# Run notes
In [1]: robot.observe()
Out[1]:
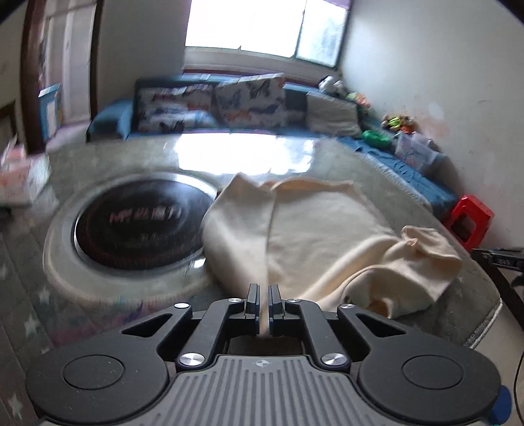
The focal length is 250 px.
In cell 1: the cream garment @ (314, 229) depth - 36 cm
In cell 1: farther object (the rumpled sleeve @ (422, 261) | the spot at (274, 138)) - The spot at (274, 138)
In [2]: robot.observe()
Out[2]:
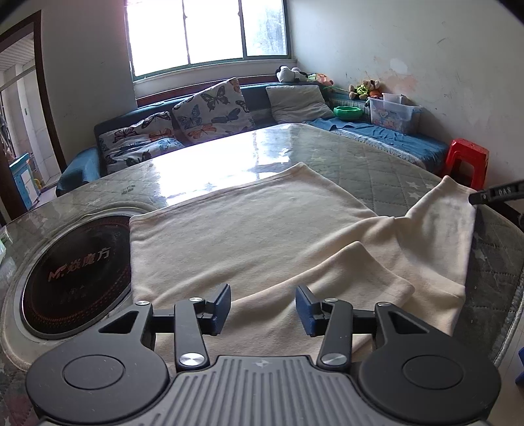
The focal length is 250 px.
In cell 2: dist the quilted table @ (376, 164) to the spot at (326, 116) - 190 cm
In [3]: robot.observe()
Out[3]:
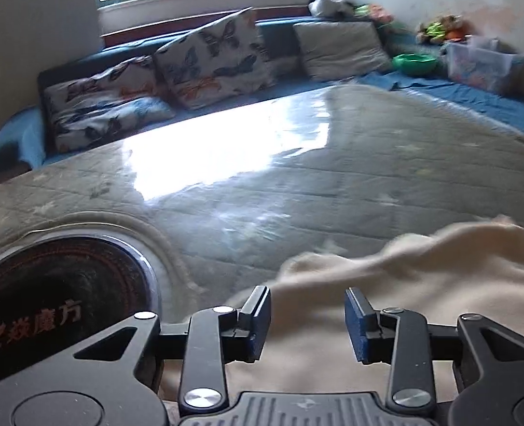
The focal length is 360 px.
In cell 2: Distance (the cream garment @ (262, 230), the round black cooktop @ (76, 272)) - 26 cm
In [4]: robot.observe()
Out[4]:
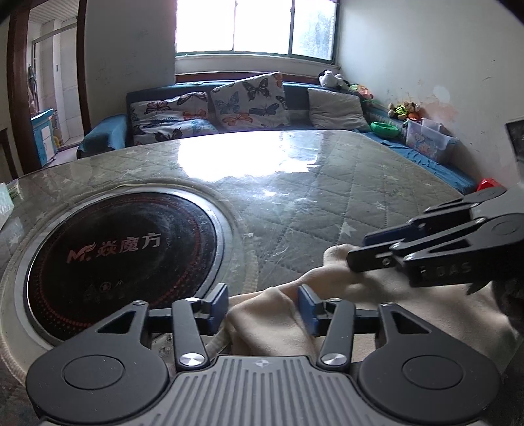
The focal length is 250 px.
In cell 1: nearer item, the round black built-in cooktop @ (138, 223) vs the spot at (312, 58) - The round black built-in cooktop @ (138, 223)
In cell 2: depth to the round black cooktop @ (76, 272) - 25 cm
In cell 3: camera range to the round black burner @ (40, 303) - 25 cm
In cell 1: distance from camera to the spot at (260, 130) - 185 cm
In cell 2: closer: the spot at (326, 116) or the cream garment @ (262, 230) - The cream garment @ (262, 230)
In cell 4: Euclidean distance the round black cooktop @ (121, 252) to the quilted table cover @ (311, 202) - 23 cm
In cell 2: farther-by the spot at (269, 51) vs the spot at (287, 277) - 234 cm
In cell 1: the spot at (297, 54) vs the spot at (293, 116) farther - The spot at (297, 54)
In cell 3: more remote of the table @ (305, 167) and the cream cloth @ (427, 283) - The table
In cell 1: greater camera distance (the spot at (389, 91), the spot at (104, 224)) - The spot at (389, 91)
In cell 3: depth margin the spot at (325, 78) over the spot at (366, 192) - 168 cm
